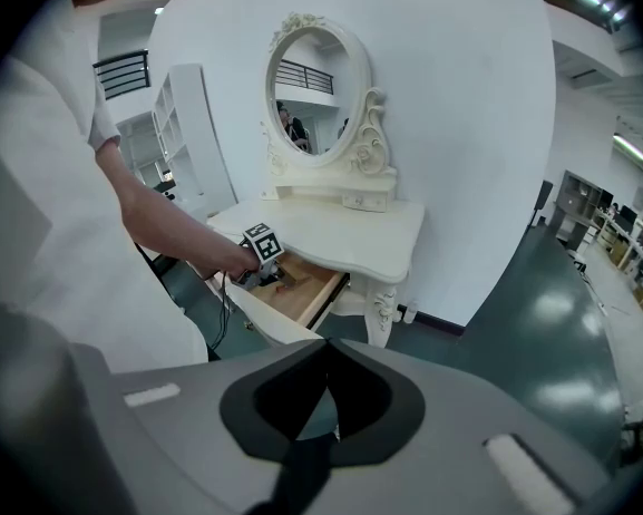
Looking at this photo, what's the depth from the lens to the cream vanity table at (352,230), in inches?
About 20.1 in

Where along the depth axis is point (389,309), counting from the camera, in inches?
About 16.8 in

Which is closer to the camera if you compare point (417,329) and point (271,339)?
Point (271,339)

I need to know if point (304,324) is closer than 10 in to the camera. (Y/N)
N

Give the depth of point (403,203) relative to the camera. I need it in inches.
About 24.2 in

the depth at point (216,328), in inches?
About 46.3 in

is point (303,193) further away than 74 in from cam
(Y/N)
N

